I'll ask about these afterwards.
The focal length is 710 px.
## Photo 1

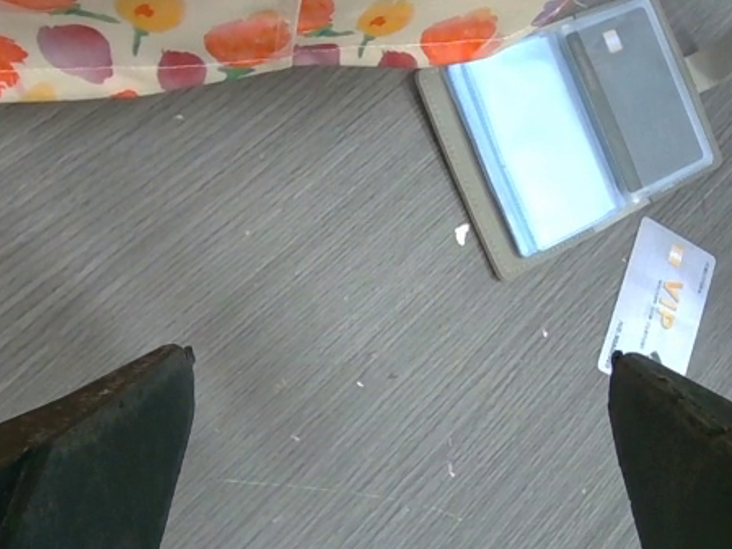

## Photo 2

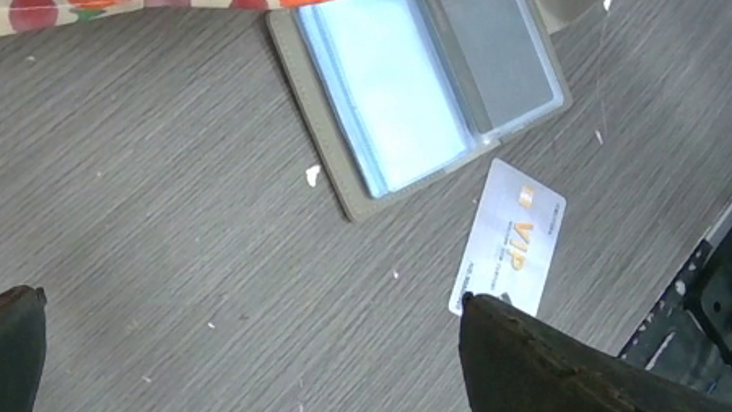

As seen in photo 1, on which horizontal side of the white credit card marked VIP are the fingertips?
Left

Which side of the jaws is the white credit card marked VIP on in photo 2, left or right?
Right

